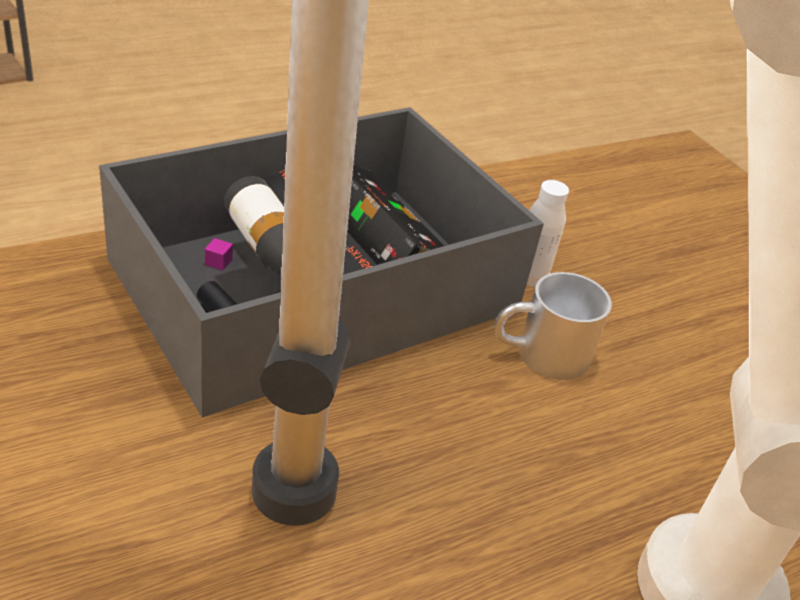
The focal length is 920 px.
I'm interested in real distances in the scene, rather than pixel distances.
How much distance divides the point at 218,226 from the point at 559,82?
234.6cm

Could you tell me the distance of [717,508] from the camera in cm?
69.3

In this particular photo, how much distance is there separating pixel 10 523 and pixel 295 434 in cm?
24.4

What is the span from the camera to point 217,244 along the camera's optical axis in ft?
3.314

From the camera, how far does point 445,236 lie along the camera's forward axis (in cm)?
110.8

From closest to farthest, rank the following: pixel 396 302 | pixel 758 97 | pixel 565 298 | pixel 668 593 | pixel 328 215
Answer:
pixel 758 97 → pixel 328 215 → pixel 668 593 → pixel 396 302 → pixel 565 298

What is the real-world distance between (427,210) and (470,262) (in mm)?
215

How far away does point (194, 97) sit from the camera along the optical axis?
2756 mm

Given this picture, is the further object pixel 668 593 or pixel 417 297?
pixel 417 297

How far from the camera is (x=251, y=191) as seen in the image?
92.4cm

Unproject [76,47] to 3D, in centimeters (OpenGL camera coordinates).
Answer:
(-102.4, 79.9, -290.0)

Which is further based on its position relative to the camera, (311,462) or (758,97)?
(311,462)

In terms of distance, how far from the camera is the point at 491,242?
927 mm

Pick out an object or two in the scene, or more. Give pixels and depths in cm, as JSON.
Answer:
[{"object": "bottle", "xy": [258, 218], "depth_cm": 90.2}, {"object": "block", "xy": [218, 254], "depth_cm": 100.0}]

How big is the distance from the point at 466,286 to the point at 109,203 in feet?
1.231

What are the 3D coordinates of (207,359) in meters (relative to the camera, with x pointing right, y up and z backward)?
(-0.169, -0.052, -0.806)

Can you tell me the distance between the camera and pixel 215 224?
1.050 metres

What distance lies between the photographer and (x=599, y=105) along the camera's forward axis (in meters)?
3.076
